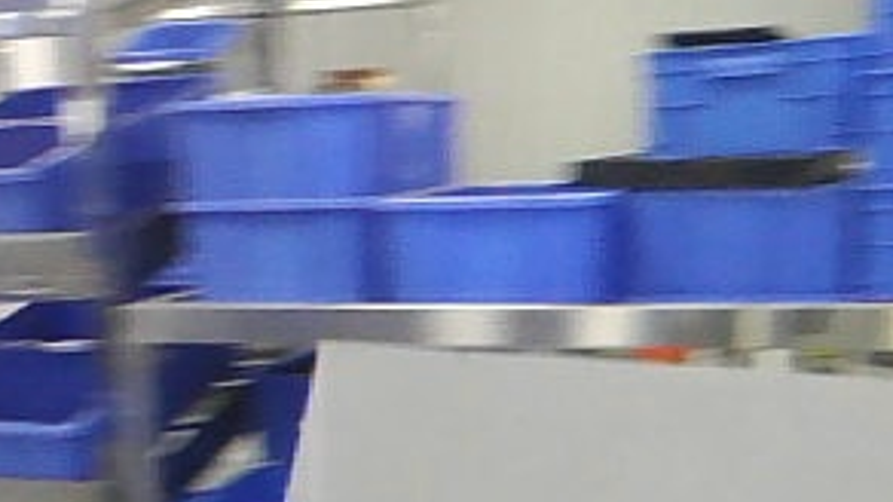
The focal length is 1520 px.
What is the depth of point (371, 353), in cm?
16.3
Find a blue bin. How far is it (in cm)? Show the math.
Pixel: (469, 246)
Endpoints: (377, 244), (619, 244)
Span in the image = 619 − 377 = 242 px
Real span ≈ 37.3 cm
Distance from the camera = focal length × real span / span in the image = 1520 × 37.3 / 242 = 234.3 cm
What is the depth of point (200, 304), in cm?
238.8
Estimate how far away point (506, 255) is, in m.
2.19
